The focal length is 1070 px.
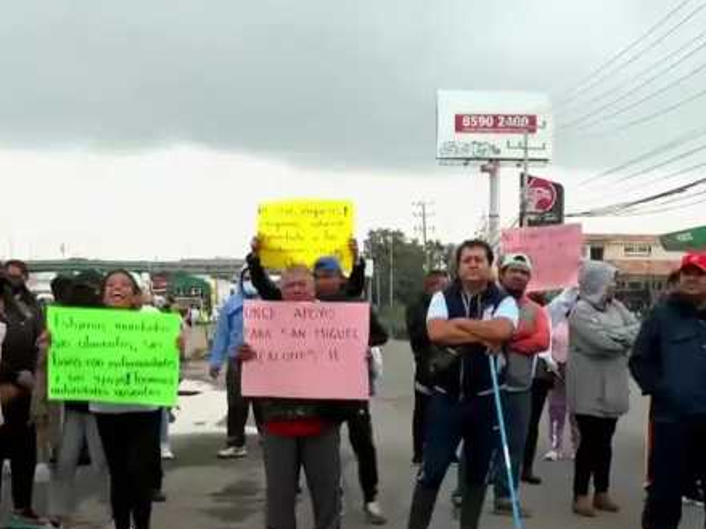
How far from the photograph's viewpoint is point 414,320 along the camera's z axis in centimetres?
730

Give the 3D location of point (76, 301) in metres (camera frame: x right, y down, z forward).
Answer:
(-1.73, 0.23, 6.78)

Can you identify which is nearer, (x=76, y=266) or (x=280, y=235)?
(x=280, y=235)

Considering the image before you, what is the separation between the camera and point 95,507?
26.3ft

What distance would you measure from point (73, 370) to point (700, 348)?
3726mm

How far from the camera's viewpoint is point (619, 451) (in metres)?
10.7

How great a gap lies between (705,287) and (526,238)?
301cm

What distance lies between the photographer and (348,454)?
1041 cm

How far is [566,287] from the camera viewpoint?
840 centimetres

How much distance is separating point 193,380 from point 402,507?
12.1 metres

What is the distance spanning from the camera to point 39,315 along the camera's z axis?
7.60 metres

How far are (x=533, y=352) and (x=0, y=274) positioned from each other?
3.38 meters

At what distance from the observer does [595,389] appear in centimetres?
766

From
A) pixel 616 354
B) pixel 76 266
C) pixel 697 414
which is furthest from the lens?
pixel 76 266

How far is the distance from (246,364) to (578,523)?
275cm

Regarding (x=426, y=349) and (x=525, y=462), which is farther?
(x=525, y=462)

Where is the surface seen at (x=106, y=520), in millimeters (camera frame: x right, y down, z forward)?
(-1720, 1791, 7566)

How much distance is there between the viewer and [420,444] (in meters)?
9.11

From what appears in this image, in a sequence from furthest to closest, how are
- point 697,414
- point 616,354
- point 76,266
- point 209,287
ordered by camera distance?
1. point 209,287
2. point 76,266
3. point 616,354
4. point 697,414

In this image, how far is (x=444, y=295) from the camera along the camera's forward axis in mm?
6383

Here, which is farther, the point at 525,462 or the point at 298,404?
the point at 525,462

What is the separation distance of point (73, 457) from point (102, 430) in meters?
0.56

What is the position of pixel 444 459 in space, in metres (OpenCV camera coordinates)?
(0.54, 1.14, 6.26)
